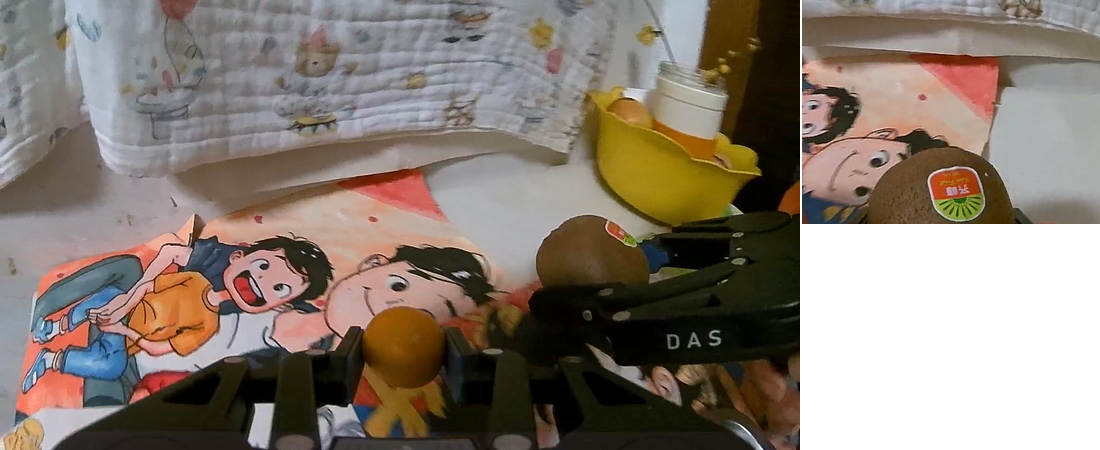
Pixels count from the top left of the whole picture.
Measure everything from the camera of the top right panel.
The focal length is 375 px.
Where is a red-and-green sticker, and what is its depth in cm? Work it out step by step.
Position in the image: (955, 195)
Edges: (931, 200), (983, 188)
Size in the image = sqrt((983 - 931)^2 + (200 - 188)^2) = 53 px
True size: about 1.6 cm
Depth = focal length * true size / size in the image = 375 * 1.6 / 53 = 11.3 cm
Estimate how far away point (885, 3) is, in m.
0.266
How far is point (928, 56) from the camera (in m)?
0.323
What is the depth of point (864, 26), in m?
0.297
